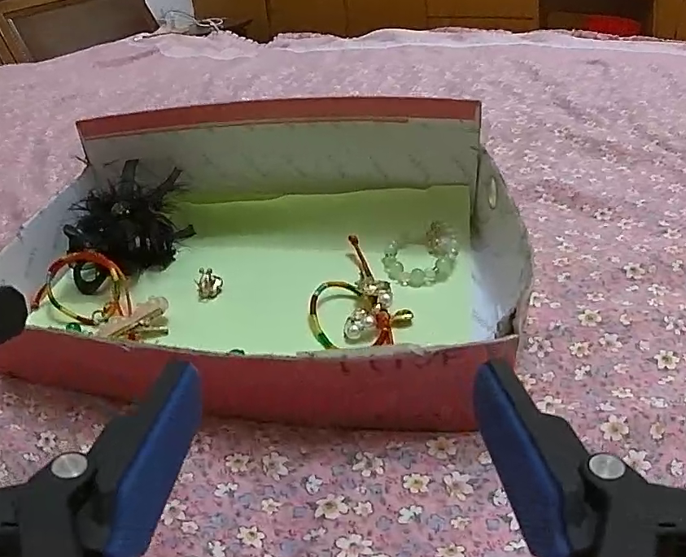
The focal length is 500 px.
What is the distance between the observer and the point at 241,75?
63.9cm

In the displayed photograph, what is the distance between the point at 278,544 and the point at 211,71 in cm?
69.7

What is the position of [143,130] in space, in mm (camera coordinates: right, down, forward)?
(-133, -97, 304)

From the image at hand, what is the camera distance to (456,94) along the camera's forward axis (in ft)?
1.640

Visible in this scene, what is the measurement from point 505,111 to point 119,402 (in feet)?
1.358

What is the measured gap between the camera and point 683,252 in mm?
243

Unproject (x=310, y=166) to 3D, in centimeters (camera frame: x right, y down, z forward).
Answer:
(-2.0, -6.9, 30.5)

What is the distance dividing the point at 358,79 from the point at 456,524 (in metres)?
0.528

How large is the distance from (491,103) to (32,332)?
447mm

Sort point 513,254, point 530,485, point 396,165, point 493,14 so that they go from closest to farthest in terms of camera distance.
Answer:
1. point 530,485
2. point 513,254
3. point 396,165
4. point 493,14

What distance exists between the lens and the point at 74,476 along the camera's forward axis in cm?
7.0

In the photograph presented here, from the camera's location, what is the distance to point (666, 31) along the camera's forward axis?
174.6cm

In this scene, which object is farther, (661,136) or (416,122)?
(661,136)

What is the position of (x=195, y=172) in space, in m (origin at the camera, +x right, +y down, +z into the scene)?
(-0.098, -0.070, 0.319)

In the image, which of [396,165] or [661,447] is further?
[396,165]

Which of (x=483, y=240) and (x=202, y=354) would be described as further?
(x=483, y=240)

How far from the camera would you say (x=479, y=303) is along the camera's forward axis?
9.94 inches

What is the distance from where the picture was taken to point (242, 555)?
0.153 meters

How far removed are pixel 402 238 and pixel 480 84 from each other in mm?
312

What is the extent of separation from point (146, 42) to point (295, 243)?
1.130 m

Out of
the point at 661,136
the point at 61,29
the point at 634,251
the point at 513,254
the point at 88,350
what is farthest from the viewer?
the point at 61,29

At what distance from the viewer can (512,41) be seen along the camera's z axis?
102.1cm

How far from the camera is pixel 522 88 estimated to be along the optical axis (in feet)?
1.594
